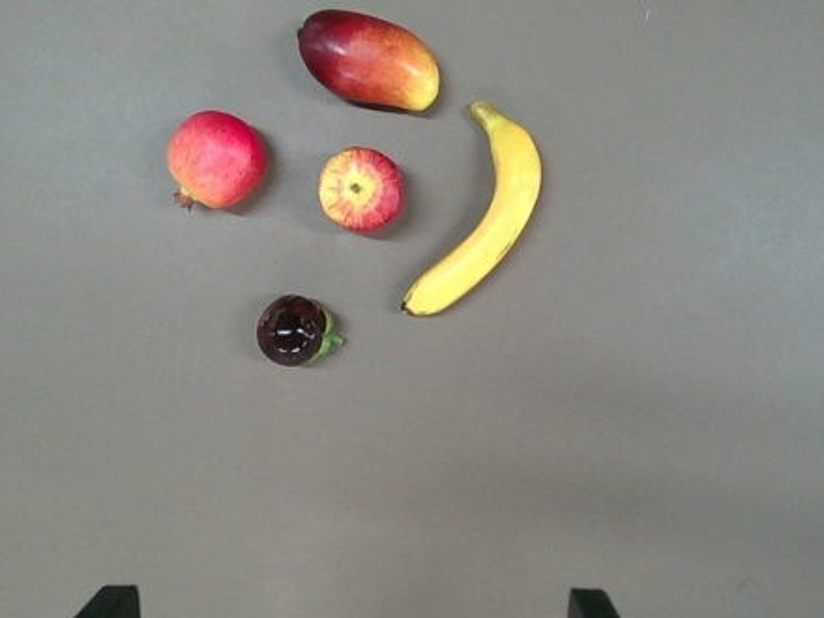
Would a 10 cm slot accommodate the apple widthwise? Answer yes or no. yes
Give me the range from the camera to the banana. 61.2 cm
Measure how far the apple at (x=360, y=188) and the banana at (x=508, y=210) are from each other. 12.7 cm
